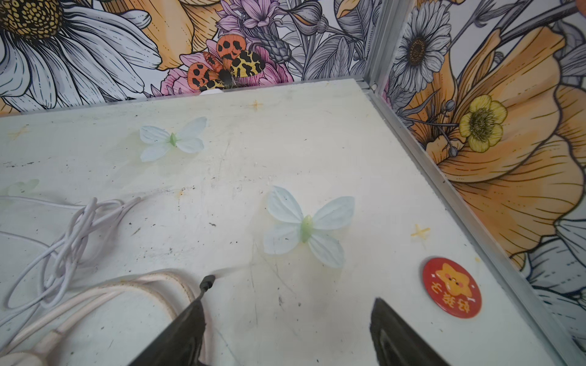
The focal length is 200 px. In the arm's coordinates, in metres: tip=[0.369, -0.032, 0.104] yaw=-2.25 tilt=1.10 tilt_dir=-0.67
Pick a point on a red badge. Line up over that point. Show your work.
Red badge: pixel (452, 290)
Where the gripper would land: (288, 331)
Error right in the image ≈ 0.148 m
Error up in the image ≈ 0.028 m
Image right, in the arm's axes = (cos(yaw), sin(yaw)) = (cos(-2.25), sin(-2.25)) = (-0.628, -0.778)
Image up, in the arm's axes = (-sin(yaw), cos(yaw)) = (0.778, -0.628)
Move = error right × image right + error up × image up = 0.148 × (-0.628, -0.778) + 0.028 × (0.778, -0.628) = (-0.071, -0.133) m
Goal = tip + move = (0.369, -0.032) + (-0.071, -0.133) = (0.298, -0.165) m
Distance to move = √((-0.071)² + (-0.133)²) = 0.151 m
Lined up before moving (within 0.02 m)? 0.151 ≥ 0.02, so no
